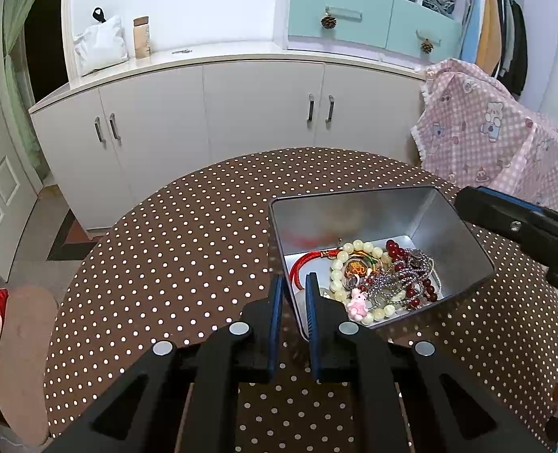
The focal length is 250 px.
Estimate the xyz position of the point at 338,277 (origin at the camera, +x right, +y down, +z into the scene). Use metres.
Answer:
(0.044, 0.039, 0.183)

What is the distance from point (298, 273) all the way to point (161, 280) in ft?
0.37

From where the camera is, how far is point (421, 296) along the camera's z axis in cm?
16.5

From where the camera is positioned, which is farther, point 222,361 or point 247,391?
point 247,391

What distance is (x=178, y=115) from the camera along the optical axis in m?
0.70

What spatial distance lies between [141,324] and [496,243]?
37.8 cm

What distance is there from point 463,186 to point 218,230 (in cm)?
80.3

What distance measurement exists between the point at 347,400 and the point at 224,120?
794 millimetres

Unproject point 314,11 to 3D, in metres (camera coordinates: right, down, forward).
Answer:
(0.101, -0.686, 0.566)

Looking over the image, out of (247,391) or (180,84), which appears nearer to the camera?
(247,391)

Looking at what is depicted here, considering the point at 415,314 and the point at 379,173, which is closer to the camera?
the point at 415,314

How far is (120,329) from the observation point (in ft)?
0.50

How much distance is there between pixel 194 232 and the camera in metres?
0.22

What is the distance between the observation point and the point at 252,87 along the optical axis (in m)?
0.67

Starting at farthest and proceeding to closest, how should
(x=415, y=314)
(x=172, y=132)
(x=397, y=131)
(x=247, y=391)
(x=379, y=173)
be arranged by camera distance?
(x=397, y=131) > (x=172, y=132) > (x=379, y=173) > (x=247, y=391) > (x=415, y=314)

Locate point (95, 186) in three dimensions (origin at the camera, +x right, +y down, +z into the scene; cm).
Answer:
(-76.4, -15.8, 81.9)

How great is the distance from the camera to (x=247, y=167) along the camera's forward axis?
0.29 m

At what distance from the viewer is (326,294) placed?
0.580 ft

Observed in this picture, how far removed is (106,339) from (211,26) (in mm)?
1172

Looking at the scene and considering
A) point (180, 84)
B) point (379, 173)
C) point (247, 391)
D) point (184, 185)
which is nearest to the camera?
point (247, 391)

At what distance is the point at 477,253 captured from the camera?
13.2 cm

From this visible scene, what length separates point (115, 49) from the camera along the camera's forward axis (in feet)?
2.31
